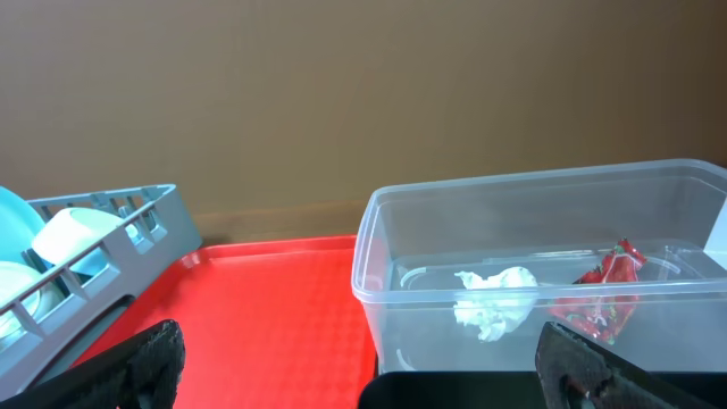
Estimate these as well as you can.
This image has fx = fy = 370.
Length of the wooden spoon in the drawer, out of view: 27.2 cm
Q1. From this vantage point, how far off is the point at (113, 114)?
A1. 640 mm

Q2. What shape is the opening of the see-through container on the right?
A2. It is a rectangle with rounded corners.

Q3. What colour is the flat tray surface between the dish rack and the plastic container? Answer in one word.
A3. Red

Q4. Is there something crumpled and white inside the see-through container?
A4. Yes, there is.

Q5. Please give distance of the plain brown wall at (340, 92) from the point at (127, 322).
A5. 419 mm

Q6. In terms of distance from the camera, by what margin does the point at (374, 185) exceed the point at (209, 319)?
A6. 230 mm

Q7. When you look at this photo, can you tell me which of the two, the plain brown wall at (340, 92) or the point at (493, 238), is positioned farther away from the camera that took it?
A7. the plain brown wall at (340, 92)

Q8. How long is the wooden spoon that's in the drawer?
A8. The wooden spoon in the drawer is 27.2 cm long.

